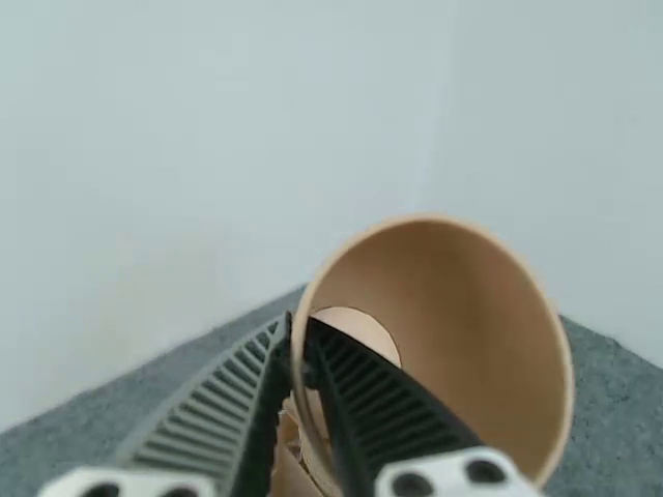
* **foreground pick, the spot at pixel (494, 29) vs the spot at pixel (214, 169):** The spot at pixel (214, 169).
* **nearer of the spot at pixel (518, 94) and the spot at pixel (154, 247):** The spot at pixel (154, 247).
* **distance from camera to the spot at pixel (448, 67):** 60 cm.
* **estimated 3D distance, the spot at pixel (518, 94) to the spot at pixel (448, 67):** 10 cm.
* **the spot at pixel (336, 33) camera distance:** 46 cm.
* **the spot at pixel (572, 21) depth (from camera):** 48 cm.
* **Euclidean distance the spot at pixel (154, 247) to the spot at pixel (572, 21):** 47 cm.
